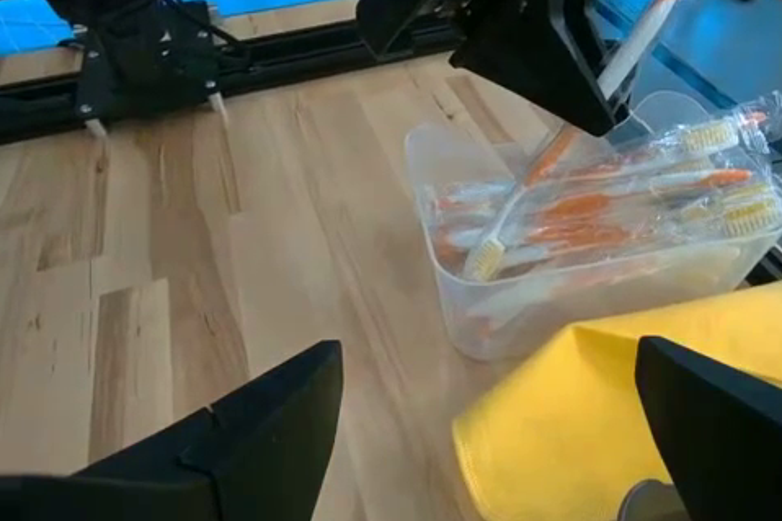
| sideways and up-down end effector shift to the yellow cloth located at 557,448 | Right 0.04m, then down 0.12m |
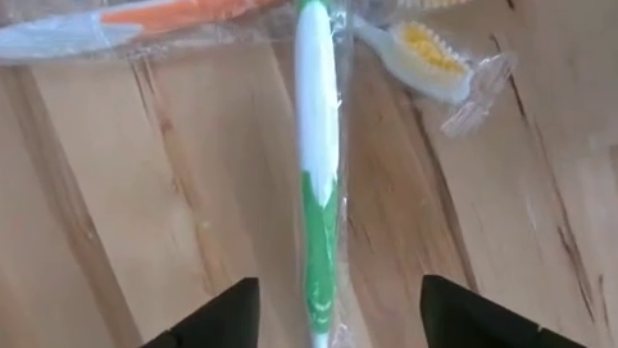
| sideways and up-down end effector shift to the white-and-green toothbrush located at 316,71 | Left 0.01m, then up 0.05m |
